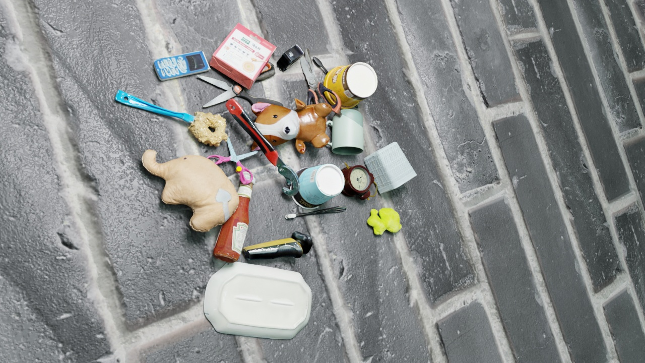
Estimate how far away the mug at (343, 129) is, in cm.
123.3
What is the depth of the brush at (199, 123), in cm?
104.4
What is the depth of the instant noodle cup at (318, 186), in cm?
114.0
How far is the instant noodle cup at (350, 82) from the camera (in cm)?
123.7
